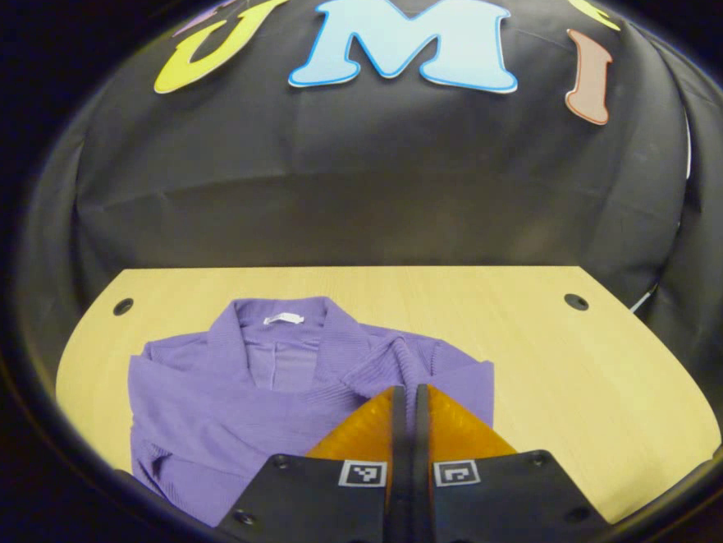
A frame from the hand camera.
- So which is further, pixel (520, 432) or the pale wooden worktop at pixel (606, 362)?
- The pale wooden worktop at pixel (606, 362) is more distant.
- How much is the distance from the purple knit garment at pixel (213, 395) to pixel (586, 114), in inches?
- Looks like 32 inches.
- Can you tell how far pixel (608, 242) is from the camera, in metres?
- Maybe 0.43 metres.
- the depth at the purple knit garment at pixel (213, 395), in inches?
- Looks like 10 inches.
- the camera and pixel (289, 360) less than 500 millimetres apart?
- Yes.
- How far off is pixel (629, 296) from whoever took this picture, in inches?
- Its depth is about 19 inches.
